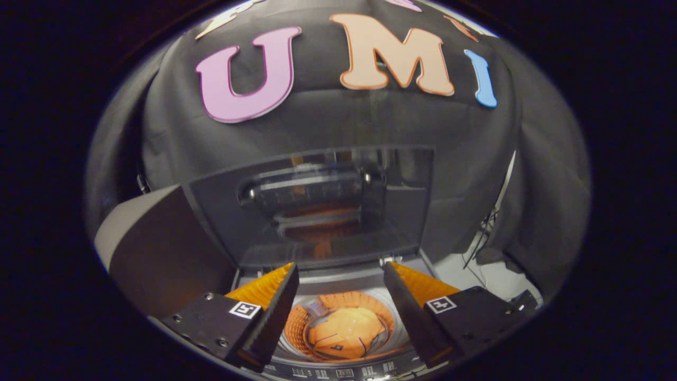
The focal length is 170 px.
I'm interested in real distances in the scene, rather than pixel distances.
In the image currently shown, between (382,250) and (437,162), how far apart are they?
0.342 metres

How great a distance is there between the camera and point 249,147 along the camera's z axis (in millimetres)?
367

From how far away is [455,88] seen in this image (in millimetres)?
318

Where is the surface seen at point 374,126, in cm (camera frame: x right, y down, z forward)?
(7.8, -19.5, 37.4)

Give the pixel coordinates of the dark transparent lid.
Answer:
[317, 206]

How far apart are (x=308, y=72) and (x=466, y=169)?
22.38 inches

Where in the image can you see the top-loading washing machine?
[338, 365]

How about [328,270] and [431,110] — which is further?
[431,110]

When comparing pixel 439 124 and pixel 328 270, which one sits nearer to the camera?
pixel 328 270

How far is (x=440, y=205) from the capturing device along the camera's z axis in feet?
1.738

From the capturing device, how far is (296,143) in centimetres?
37.9

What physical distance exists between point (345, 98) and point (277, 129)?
0.570ft

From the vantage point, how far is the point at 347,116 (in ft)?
1.161

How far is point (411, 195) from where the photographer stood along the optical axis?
0.254 metres

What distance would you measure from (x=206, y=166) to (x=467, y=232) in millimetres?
1090

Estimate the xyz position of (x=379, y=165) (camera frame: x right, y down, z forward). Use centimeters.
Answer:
(5.1, -5.0, 23.0)

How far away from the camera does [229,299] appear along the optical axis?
63 millimetres

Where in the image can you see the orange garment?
(346, 330)

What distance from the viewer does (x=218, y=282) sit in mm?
212

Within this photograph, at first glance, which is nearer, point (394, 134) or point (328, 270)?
point (328, 270)
